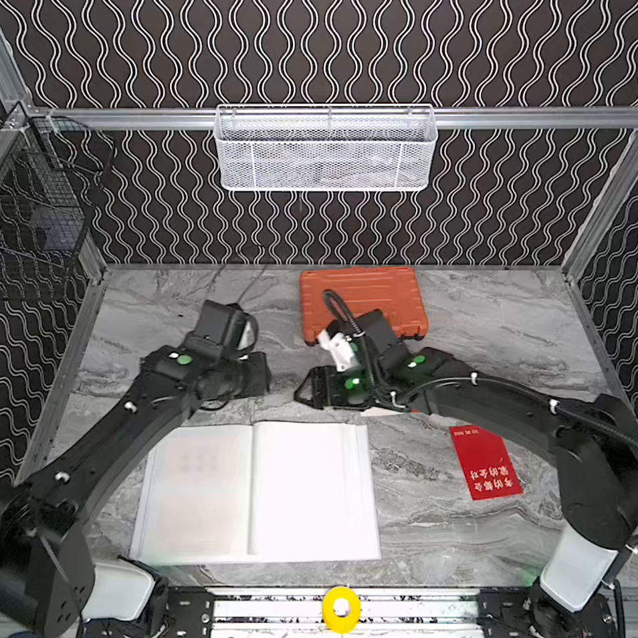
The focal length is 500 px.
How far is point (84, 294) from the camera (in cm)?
124.9
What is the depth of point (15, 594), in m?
0.430
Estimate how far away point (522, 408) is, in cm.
53.7
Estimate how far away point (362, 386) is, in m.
0.745
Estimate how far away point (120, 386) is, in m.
1.025
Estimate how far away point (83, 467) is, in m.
0.463
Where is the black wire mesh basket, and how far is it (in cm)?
(40, 200), 105.1 cm
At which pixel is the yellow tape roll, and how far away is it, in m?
(341, 624), 0.747 m
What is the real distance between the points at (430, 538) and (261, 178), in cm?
70.2
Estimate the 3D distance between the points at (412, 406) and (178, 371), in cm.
29.9
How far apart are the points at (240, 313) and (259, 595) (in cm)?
46.2
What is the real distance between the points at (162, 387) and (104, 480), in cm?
12.0
